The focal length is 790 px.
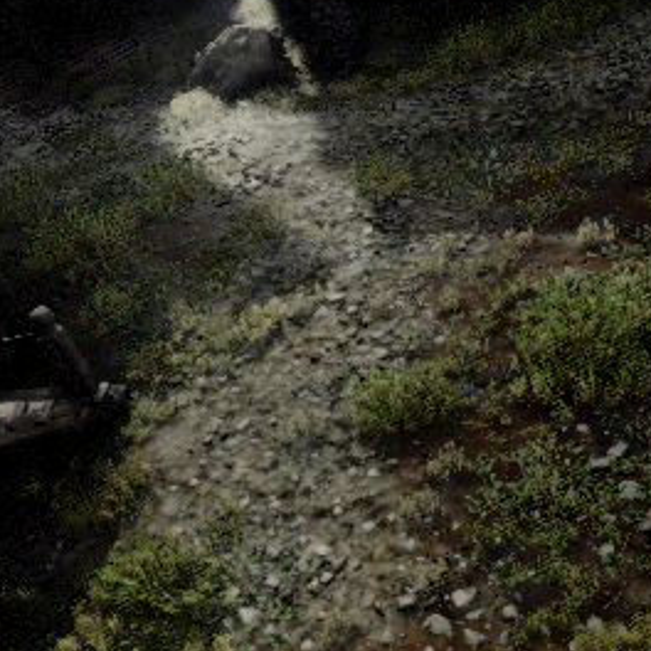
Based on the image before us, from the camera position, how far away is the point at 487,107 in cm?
1536

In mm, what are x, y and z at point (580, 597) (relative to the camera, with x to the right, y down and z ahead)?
(2218, 2385, 6695)

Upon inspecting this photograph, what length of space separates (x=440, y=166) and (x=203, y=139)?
17.1 ft

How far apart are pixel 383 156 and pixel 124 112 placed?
8183 mm

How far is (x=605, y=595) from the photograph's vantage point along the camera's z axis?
667 centimetres

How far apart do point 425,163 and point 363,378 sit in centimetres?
566

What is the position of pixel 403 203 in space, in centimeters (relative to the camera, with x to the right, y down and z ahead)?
(122, -187, 1310)

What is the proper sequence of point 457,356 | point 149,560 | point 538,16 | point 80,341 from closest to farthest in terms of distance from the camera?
point 149,560
point 457,356
point 80,341
point 538,16

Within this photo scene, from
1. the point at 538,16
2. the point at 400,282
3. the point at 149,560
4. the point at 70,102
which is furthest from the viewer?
the point at 70,102

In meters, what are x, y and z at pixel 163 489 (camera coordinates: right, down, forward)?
(-1.94, 1.99, 9.21)

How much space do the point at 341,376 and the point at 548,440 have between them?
9.29 feet

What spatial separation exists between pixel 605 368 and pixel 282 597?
14.0 feet

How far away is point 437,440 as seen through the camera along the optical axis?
28.6 feet

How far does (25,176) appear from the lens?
16.9m

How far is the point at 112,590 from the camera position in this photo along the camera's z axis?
8.01 meters

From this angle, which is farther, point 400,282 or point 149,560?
point 400,282

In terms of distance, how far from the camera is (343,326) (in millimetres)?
10875

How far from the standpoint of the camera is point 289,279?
12205 mm

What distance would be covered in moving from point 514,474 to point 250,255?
252 inches

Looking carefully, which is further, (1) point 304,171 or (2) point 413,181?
(1) point 304,171

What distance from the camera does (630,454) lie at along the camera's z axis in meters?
7.87

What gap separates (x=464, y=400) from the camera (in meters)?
9.04

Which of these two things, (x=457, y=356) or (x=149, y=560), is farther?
(x=457, y=356)
